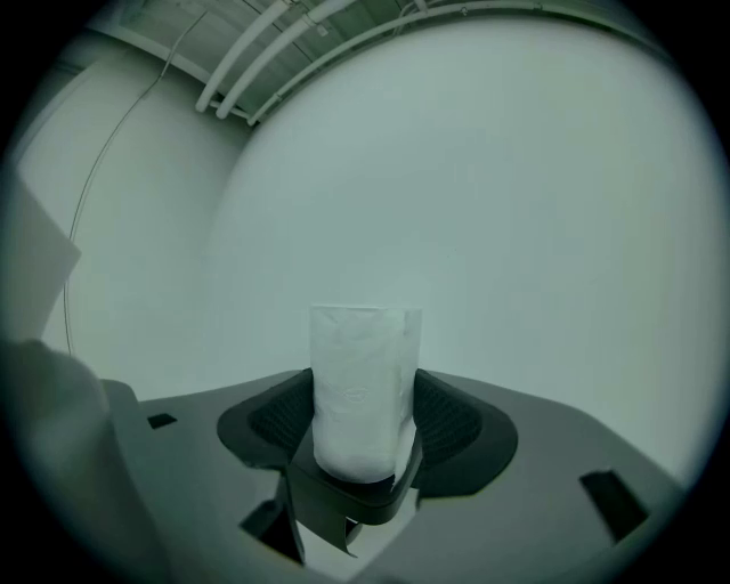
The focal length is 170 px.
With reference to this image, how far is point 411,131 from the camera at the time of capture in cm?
23.0

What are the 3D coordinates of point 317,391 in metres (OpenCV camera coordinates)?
(-0.028, 0.058, 0.088)

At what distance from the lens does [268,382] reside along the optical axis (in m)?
0.07

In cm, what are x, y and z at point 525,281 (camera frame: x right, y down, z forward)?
(16.5, -0.9, 14.1)

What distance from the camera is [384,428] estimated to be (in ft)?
0.27

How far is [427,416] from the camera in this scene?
3.01 inches

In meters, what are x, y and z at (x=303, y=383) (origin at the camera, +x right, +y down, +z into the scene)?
(-0.034, 0.051, 0.084)

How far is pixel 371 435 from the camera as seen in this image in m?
0.08

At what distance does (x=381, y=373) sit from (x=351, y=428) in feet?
0.14

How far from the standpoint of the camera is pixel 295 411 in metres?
0.07

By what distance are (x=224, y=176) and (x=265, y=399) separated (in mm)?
1488

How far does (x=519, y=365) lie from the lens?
0.430 feet

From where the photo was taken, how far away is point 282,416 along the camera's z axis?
62mm

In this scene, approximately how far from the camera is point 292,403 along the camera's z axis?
0.07 m
